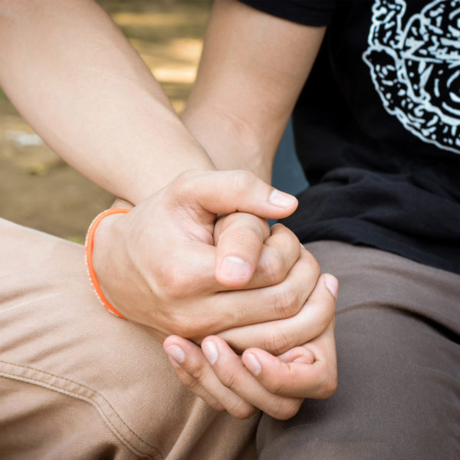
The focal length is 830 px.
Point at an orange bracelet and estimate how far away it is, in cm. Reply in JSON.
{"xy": [90, 257], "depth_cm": 44.3}
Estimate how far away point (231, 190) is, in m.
0.396
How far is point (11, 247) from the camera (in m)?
0.451
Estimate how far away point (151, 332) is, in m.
0.428
